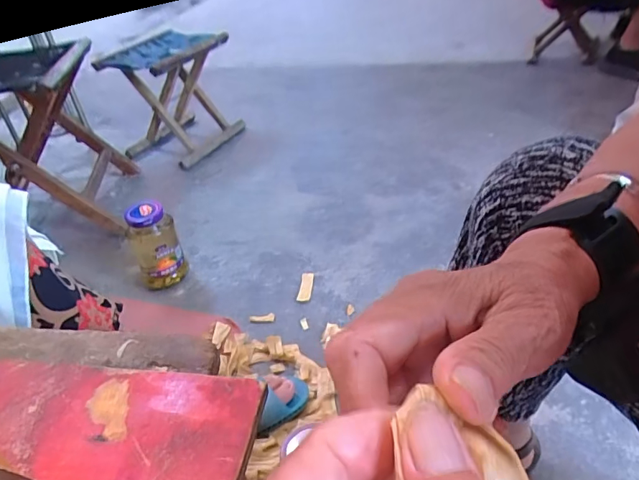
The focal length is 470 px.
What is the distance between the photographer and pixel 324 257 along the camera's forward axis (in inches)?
40.55

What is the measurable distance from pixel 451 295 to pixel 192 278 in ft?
2.96

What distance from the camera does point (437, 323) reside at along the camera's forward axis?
0.16 meters

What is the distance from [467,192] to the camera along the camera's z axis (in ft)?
3.98

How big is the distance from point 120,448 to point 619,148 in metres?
0.33

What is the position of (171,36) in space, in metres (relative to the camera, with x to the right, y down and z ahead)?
(-0.436, -0.601, 1.384)

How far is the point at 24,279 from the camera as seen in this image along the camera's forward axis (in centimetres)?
52.0

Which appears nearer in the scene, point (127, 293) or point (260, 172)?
point (127, 293)

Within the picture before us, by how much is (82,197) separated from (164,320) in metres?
0.40

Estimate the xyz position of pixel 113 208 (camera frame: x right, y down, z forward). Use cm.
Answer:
(-55.8, -8.4, 126.7)

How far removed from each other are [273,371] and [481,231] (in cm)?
51.5

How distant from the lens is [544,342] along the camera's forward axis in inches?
6.34

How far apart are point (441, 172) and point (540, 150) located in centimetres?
96.8

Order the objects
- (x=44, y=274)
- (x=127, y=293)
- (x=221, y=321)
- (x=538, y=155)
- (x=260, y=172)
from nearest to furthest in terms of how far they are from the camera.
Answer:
(x=538, y=155) < (x=44, y=274) < (x=221, y=321) < (x=127, y=293) < (x=260, y=172)

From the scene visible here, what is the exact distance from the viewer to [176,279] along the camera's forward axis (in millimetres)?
994

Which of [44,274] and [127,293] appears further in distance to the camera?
[127,293]

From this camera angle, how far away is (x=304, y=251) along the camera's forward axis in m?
1.04

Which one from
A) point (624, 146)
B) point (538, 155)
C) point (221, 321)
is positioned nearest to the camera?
point (624, 146)

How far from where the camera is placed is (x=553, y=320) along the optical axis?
0.17m

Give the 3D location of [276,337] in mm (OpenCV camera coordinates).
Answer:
(-77, 172, 830)

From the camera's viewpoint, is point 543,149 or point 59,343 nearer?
point 59,343

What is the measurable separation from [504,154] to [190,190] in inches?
36.77

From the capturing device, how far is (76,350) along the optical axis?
0.946ft
